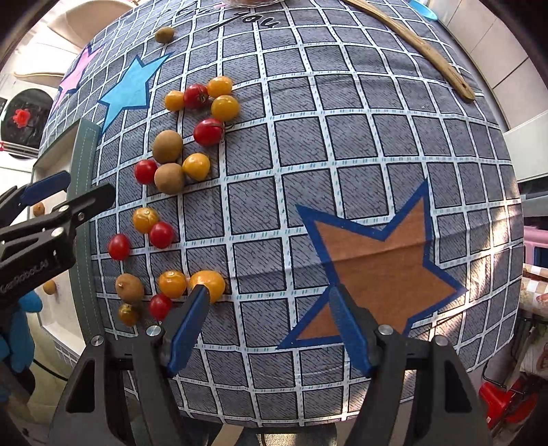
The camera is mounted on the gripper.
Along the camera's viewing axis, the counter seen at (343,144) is 13.4 cm out.
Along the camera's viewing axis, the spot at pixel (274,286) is 14.2 cm out.
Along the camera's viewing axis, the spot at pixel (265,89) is 14.1 cm out.
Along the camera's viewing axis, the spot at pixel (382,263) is 13.0 cm out.
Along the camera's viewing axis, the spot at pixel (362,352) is 6.3 cm out.
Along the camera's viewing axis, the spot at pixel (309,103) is 13.7 cm out.
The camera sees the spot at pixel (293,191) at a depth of 13.9 cm.
